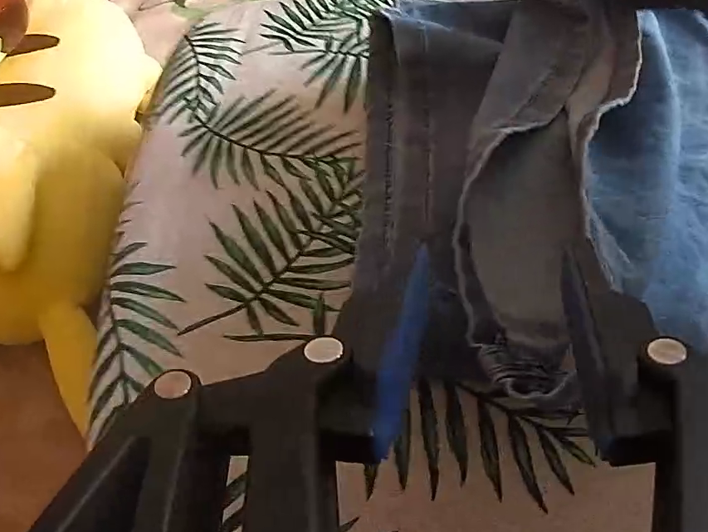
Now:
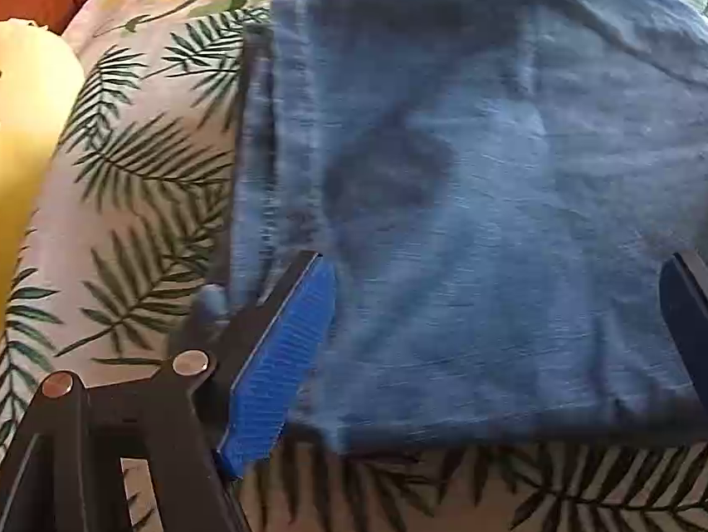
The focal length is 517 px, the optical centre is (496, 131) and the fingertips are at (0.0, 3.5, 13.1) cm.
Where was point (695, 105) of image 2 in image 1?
out of view
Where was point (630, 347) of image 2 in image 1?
out of view
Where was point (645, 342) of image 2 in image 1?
out of view
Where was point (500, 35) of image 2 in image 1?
[621, 40]
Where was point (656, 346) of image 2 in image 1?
out of view
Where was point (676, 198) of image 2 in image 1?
out of view
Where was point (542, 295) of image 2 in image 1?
[686, 264]
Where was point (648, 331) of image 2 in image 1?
out of view
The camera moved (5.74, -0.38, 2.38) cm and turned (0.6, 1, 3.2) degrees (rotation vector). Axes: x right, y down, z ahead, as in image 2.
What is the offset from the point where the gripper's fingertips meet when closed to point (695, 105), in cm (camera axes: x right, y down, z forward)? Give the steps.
Match in image 1: out of view, so can't triangulate
Estimated depth ≈ 23.7 cm
Right of the camera ≈ 9.6 cm
Down from the camera ≈ -1.3 cm
Offset = (right, down, depth) - fingertips = (9.6, -1.3, 23.7) - (0.0, 3.5, 13.1) = (9.6, -4.8, 10.6) cm
Would closing now pinch that exact spot? no
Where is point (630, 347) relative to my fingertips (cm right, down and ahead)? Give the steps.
Match in image 1: out of view, so can't triangulate
Estimated depth ≈ 14.7 cm
Right of the camera ≈ 4.2 cm
Down from the camera ≈ 6.7 cm
Offset = (right, down, depth) - fingertips = (4.2, 6.7, 14.7) - (0.0, 3.5, 13.1) = (4.2, 3.2, 1.6) cm
Would closing now pinch that exact spot? no
